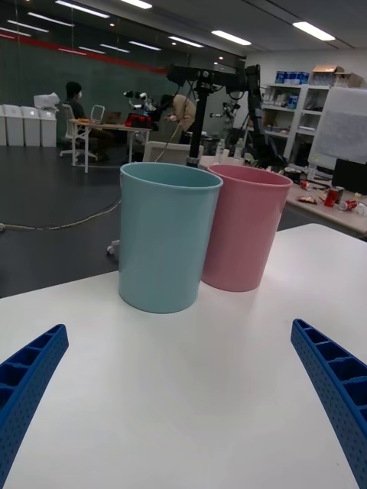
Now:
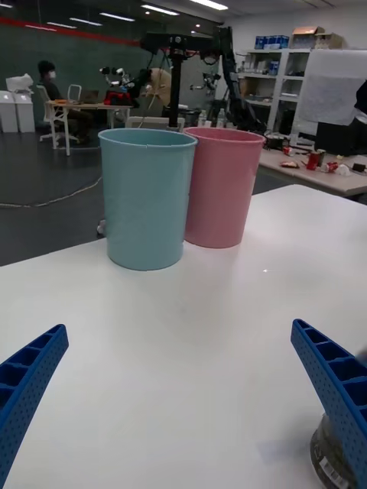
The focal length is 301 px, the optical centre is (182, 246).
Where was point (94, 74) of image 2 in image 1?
[118, 97]
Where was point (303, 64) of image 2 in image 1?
[322, 100]
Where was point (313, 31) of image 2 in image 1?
[332, 70]
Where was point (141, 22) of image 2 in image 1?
[166, 51]
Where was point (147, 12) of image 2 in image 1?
[173, 43]
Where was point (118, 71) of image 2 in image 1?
[141, 95]
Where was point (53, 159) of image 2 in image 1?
[70, 174]
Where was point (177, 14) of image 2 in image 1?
[202, 46]
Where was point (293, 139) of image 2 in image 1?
[311, 173]
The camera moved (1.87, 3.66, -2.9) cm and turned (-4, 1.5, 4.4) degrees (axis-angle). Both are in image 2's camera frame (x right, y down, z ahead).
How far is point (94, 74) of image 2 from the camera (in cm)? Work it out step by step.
In image 1: (118, 97)
Lens distortion: small
Corrected for the turn = (118, 97) rotated by (4, -1.5, -4.4) degrees = (95, 75)
Disparity in x = 95 - 94 = 1 px, too small to triangulate
Depth by eye ~ 658.0 cm
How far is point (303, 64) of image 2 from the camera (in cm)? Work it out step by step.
In image 1: (322, 100)
Lens distortion: small
Corrected for the turn = (322, 100) rotated by (4, -1.5, -4.4) degrees = (305, 65)
Disparity in x = 305 - 303 = 2 px, too small to triangulate
Depth by eye ~ 644.5 cm
